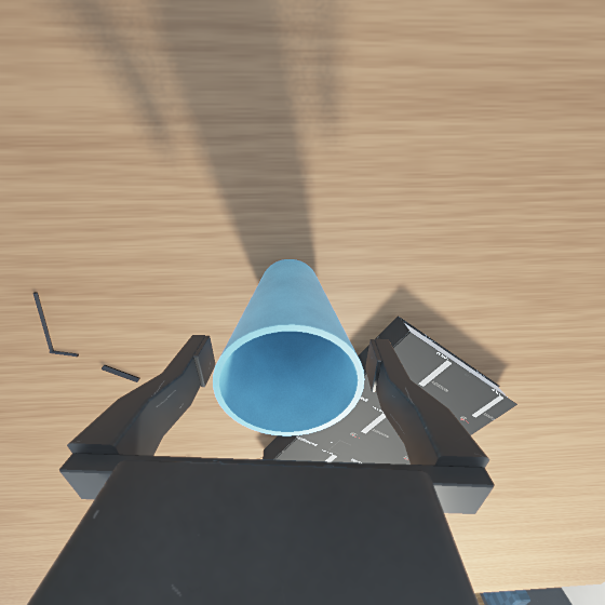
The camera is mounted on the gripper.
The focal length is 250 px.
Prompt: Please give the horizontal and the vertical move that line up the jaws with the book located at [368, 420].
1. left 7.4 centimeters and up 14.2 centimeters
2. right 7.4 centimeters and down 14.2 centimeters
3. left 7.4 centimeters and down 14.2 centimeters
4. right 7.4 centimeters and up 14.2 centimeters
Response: 2

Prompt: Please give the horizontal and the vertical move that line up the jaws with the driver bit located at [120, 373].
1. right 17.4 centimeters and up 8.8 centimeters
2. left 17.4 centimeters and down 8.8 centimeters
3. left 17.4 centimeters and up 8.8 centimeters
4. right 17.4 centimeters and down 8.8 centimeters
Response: 2

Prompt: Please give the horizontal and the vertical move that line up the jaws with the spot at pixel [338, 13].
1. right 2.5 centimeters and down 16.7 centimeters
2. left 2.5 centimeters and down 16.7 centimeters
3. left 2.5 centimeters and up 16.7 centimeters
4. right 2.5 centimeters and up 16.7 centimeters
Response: 4

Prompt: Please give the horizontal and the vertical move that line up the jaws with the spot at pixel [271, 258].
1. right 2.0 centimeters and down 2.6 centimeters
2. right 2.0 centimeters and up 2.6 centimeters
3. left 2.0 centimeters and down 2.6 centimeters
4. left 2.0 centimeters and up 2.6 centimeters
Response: 4

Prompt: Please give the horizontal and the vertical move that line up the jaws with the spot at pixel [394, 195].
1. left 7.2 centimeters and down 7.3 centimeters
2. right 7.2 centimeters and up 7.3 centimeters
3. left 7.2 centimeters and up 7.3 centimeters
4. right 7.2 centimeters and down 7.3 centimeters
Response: 2

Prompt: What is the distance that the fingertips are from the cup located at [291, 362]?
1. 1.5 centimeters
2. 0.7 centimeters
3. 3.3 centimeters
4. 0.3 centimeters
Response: 3

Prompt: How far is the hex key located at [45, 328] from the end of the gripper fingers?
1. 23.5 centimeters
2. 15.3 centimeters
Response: 1

